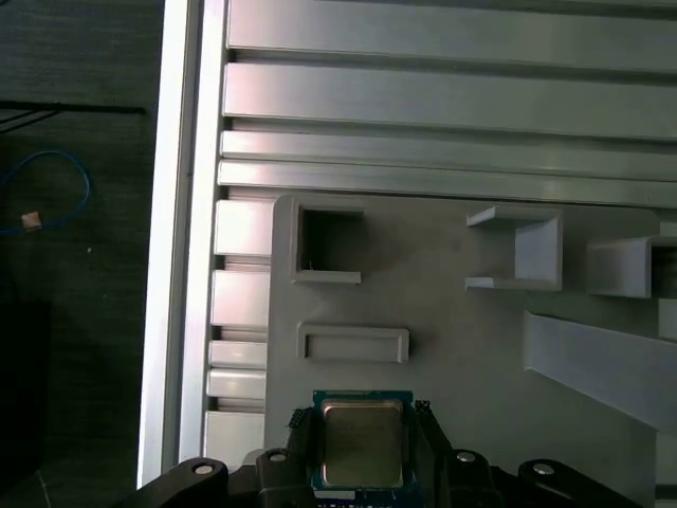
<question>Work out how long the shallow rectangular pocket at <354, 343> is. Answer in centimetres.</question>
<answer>around 5.8 centimetres</answer>
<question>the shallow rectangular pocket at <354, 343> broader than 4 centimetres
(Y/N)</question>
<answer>N</answer>
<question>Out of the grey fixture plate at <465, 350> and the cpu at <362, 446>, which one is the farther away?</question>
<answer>the grey fixture plate</answer>
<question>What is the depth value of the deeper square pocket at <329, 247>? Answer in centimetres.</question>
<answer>around 22.9 centimetres</answer>
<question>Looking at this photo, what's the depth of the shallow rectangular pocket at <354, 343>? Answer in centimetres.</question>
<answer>around 21.9 centimetres</answer>
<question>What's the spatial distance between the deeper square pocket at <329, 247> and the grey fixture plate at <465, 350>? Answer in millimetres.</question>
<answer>around 94 millimetres</answer>
